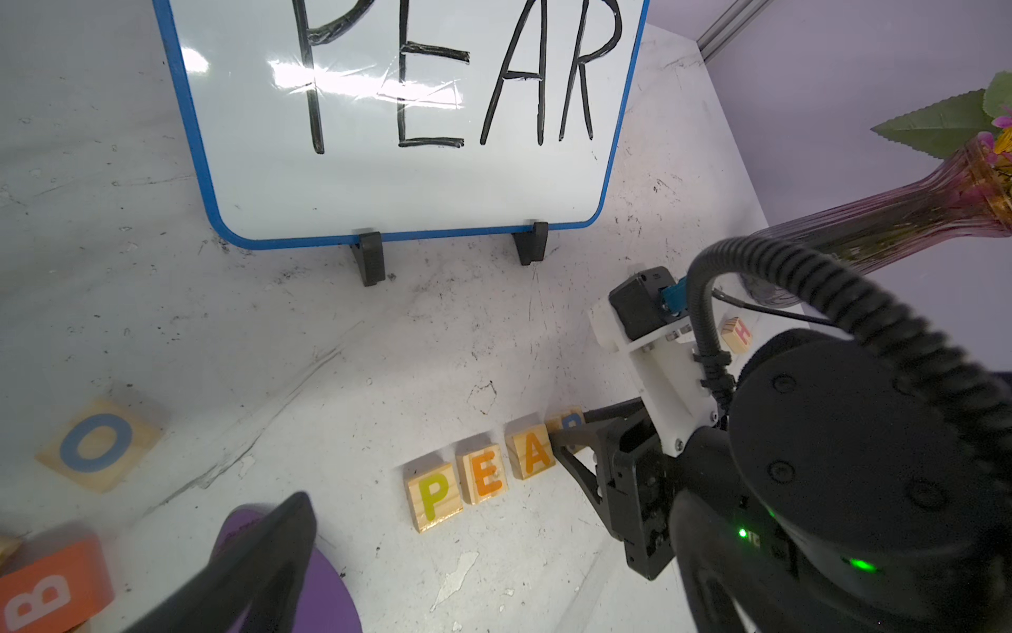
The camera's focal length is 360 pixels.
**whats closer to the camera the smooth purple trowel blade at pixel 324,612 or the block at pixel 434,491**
smooth purple trowel blade

